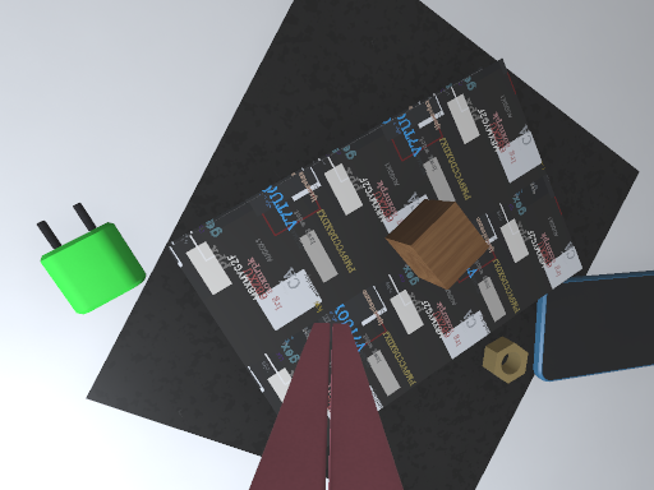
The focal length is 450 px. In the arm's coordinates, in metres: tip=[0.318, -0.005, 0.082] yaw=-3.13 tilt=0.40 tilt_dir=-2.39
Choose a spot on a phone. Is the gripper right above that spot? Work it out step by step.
Phone: at (595, 326)
Where the gripper would land: (274, 273)
Offset right in the image ≈ 0.244 m
Offset up in the image ≈ -0.051 m
Image right, in the arm's axes = (cos(yaw), sin(yaw)) = (cos(-3.13), sin(-3.13)) = (-1.000, -0.012)
Image up, in the arm's axes = (-sin(yaw), cos(yaw)) = (0.012, -1.000)
Move = offset right × image right + offset up × image up = 0.244 × (-1.000, -0.012) + (-0.051) × (0.012, -1.000) = (-0.245, 0.048) m
Target = tip + move = (0.318, -0.005) + (-0.245, 0.048) = (0.073, 0.043) m
Length of the move = √((-0.245)² + 0.048²) = 0.250 m
Lined up (within 0.02 m)? 0.250 ≥ 0.02, so no
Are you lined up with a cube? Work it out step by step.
Cube: at (438, 241)
Where the gripper would land: (274, 273)
Offset right in the image ≈ 0.081 m
Offset up in the image ≈ 0.021 m
Image right, in the arm's axes = (cos(yaw), sin(yaw)) = (cos(-3.13), sin(-3.13)) = (-1.000, -0.012)
Image up, in the arm's axes = (-sin(yaw), cos(yaw)) = (0.012, -1.000)
Move = offset right × image right + offset up × image up = 0.081 × (-1.000, -0.012) + 0.021 × (0.012, -1.000) = (-0.081, -0.022) m
Target = tip + move = (0.318, -0.005) + (-0.081, -0.022) = (0.237, -0.027) m
Length of the move = √((-0.081)² + (-0.022)²) = 0.084 m
Lined up (within 0.02 m)? 0.084 ≥ 0.02, so no
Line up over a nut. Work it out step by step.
Nut: at (510, 365)
Where the gripper would land: (274, 273)
Offset right in the image ≈ 0.173 m
Offset up in the image ≈ -0.076 m
Image right, in the arm's axes = (cos(yaw), sin(yaw)) = (cos(-3.13), sin(-3.13)) = (-1.000, -0.012)
Image up, in the arm's axes = (-sin(yaw), cos(yaw)) = (0.012, -1.000)
Move = offset right × image right + offset up × image up = 0.173 × (-1.000, -0.012) + (-0.076) × (0.012, -1.000) = (-0.174, 0.074) m
Target = tip + move = (0.318, -0.005) + (-0.174, 0.074) = (0.144, 0.069) m
Length of the move = √((-0.174)² + 0.074²) = 0.189 m
Lined up to begin with (within 0.02 m)? 0.189 ≥ 0.02, so no
